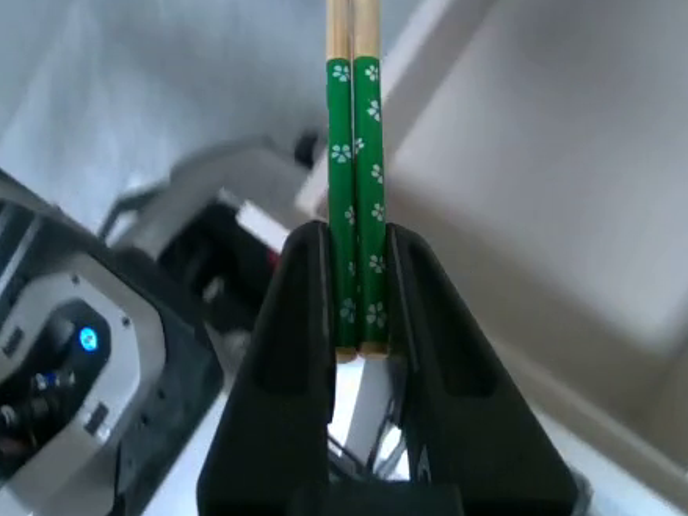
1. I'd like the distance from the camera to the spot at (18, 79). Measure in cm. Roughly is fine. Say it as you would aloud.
One hundred five centimetres
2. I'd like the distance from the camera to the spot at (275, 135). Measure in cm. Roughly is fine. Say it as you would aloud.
Ninety-three centimetres
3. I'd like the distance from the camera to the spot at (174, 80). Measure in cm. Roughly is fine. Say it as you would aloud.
Ninety-eight centimetres
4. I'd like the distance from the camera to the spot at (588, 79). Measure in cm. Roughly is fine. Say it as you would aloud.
Forty-nine centimetres
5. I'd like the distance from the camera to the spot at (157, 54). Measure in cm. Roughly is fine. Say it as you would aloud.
Ninety-nine centimetres
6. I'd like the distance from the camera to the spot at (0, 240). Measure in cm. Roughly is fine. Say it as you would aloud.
Thirty-nine centimetres
